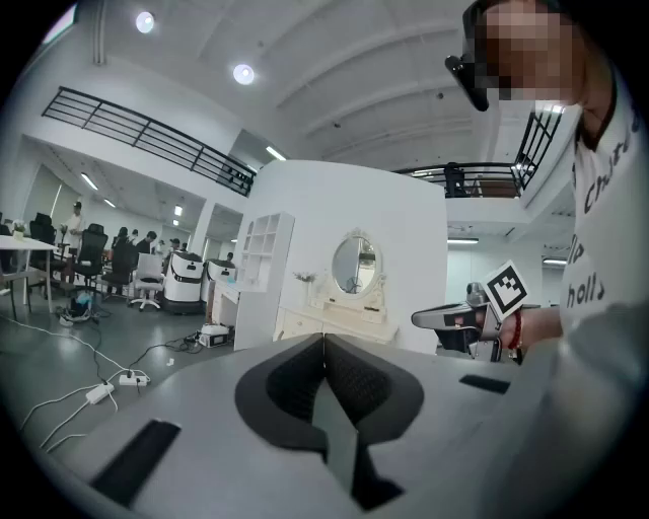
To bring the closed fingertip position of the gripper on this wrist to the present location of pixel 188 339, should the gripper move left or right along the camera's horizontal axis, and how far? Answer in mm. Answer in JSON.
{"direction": "left", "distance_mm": 1664}

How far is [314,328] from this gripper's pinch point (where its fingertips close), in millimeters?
1131

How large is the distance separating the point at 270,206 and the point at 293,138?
3.787 meters

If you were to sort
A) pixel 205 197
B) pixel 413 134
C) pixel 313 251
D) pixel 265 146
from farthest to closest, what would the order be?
pixel 265 146
pixel 413 134
pixel 205 197
pixel 313 251

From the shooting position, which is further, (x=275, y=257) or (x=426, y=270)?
(x=275, y=257)

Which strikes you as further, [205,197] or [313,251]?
[205,197]

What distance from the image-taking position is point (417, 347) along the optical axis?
103.5 centimetres

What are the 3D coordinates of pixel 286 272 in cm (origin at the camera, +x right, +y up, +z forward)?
(-50.4, -17.6, 211.5)

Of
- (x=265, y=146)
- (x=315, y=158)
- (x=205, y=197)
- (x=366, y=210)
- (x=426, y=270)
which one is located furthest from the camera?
(x=315, y=158)

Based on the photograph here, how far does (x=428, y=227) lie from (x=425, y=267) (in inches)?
13.89

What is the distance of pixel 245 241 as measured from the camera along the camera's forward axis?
2.588 metres

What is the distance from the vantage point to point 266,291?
1.924 metres

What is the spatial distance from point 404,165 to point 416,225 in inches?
205.20

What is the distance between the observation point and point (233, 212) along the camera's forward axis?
11.639ft

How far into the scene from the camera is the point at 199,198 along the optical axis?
284.2 centimetres

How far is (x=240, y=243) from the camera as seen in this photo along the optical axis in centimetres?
326.3

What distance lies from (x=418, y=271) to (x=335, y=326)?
32.13 inches

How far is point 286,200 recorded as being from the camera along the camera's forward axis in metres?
2.513

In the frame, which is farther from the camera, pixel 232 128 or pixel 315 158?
pixel 315 158

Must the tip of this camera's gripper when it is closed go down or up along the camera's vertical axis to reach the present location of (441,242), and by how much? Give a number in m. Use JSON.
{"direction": "up", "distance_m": 0.195}

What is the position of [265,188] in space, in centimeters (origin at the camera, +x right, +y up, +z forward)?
(-129.8, 163.2, 318.0)

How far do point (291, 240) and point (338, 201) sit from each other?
87.0 centimetres

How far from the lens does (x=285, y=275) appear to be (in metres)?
2.111

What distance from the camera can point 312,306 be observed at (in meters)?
1.495

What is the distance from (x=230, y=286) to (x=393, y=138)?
6120mm

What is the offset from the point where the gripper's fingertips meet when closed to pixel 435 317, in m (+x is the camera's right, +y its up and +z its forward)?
(0.172, -0.039, 0.093)

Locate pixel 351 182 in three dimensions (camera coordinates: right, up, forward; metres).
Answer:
(0.359, 0.954, 1.766)
